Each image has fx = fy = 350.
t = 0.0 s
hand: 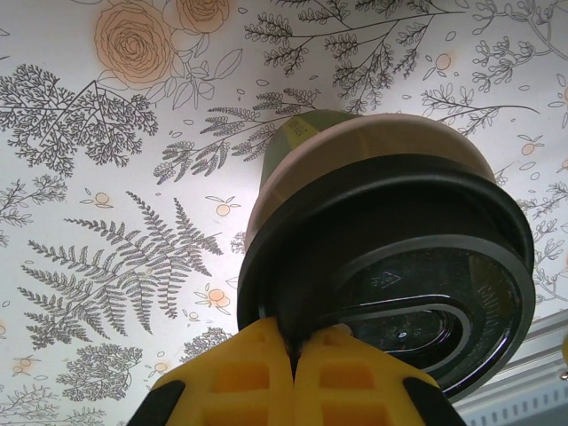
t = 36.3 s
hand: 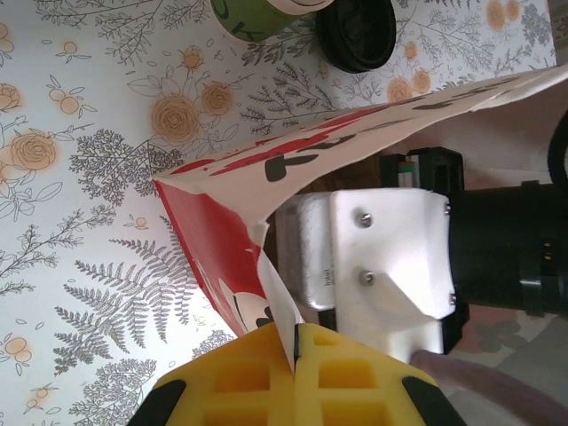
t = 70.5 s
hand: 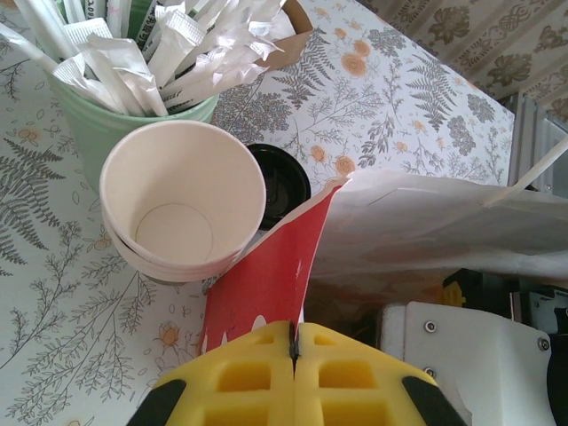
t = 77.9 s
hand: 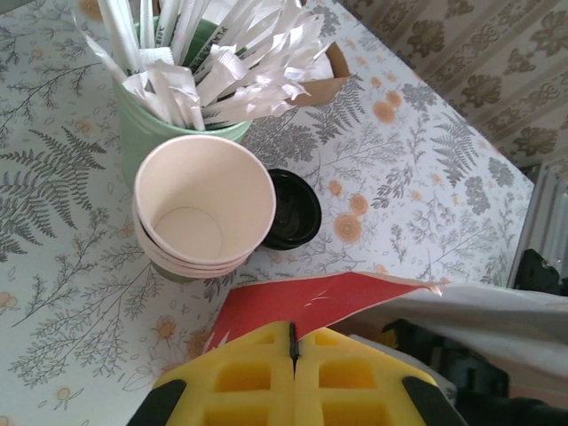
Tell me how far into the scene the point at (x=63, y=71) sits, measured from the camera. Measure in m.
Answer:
Close to 0.372 meters.
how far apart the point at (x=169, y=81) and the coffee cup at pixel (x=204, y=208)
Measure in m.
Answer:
roughly 0.155 meters
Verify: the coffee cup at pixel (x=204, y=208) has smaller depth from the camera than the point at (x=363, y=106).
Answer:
Yes.
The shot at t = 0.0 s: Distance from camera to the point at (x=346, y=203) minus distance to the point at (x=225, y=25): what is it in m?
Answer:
Estimated -0.101 meters.
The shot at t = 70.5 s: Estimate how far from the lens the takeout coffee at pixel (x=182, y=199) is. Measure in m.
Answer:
About 0.286 meters.
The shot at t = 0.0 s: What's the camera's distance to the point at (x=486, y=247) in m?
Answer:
0.078 meters.
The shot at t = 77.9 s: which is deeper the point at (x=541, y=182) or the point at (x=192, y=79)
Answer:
That would be the point at (x=541, y=182).
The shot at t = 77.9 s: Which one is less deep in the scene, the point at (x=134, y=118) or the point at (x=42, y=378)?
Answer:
Should be the point at (x=134, y=118).
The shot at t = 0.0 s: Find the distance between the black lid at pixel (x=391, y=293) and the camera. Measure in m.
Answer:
Approximately 0.088 meters.
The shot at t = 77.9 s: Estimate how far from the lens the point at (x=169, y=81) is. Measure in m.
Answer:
The camera is 0.172 meters from the point at (x=169, y=81).
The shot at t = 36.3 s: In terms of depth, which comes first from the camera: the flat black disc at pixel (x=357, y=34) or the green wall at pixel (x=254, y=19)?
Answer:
The green wall sits closer.
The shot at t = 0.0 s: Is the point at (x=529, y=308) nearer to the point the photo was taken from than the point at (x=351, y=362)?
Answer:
No.
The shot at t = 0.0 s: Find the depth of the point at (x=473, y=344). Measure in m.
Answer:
Roughly 0.102 meters from the viewpoint.
